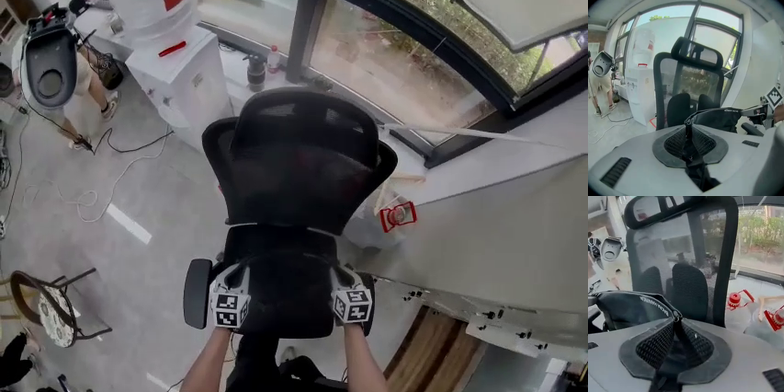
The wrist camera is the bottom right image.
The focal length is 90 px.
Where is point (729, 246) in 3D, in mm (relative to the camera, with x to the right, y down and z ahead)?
(129, -133, 220)

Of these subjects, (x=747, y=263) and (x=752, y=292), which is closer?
(x=752, y=292)

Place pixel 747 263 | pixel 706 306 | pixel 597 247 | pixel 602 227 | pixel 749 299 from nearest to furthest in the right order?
1. pixel 706 306
2. pixel 749 299
3. pixel 747 263
4. pixel 597 247
5. pixel 602 227

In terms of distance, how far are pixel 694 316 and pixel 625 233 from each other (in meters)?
3.153

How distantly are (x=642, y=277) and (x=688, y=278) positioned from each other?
0.223m

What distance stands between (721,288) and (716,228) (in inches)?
7.24

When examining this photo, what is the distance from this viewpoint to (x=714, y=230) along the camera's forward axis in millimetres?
218

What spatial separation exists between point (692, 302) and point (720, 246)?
0.206 meters

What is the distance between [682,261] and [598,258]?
292.3 centimetres

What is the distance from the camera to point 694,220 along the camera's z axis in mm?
224

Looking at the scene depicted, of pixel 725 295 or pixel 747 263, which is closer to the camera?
pixel 725 295

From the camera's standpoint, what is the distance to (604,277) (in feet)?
7.000

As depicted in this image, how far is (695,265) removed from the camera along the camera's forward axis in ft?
0.906

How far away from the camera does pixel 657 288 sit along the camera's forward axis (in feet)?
1.174

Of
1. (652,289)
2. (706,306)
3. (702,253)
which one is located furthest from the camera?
(652,289)

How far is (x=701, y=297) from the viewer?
30.1 centimetres

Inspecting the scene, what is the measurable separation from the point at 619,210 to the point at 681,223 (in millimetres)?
3167

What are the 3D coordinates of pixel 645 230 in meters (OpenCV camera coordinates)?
(-0.177, -0.273, 0.294)

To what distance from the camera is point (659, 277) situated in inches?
13.34

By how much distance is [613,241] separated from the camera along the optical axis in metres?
0.934

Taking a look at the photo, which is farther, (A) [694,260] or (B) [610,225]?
(B) [610,225]

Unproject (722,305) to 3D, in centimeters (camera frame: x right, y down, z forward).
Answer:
(11.8, 4.0, 28.2)

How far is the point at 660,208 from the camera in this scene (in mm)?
220
